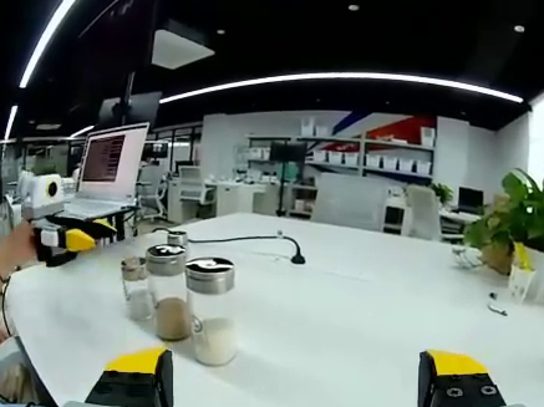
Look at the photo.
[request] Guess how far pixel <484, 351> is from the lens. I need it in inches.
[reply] Approximately 10.0 inches.
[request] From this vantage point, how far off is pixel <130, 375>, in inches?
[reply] 2.8 inches.
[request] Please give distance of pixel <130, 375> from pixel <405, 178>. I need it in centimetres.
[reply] The distance is about 518.8 centimetres.
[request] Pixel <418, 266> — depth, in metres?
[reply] It's about 0.661 metres away.
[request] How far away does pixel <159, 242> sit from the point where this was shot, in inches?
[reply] Pixel <159, 242> sits about 30.0 inches away.
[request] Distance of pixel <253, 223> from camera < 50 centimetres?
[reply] no
